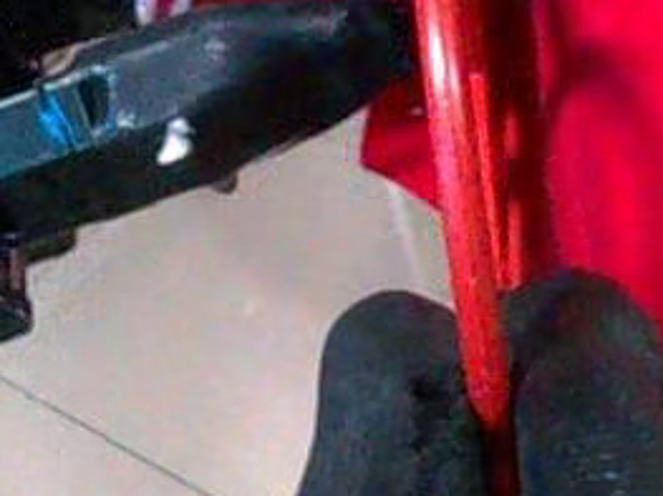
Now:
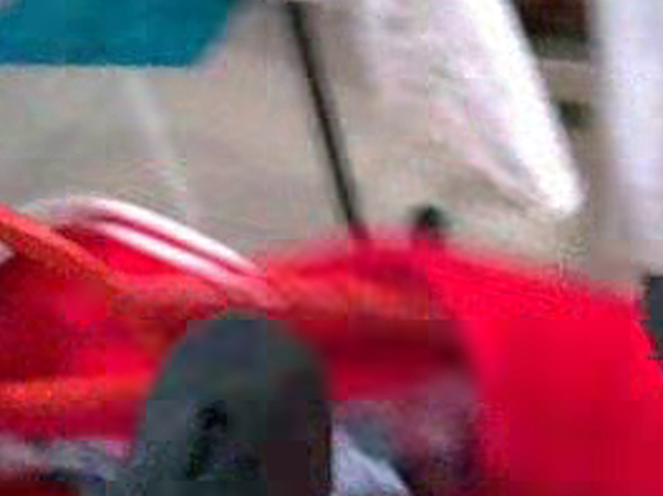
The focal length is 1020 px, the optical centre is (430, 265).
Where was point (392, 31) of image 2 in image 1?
out of view
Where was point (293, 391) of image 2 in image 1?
on the gripper
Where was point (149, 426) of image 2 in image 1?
on the gripper
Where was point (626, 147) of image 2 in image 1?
out of view
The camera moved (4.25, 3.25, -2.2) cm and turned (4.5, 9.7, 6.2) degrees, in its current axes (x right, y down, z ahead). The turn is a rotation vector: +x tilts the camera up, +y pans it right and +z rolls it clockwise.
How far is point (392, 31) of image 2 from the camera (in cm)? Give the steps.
In image 1: out of view, so can't triangulate
Depth by eye ≈ 79.7 cm
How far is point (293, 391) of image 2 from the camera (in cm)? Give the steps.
In image 1: it moves with the camera, so can't triangulate
Depth by eye ≈ 8.6 cm
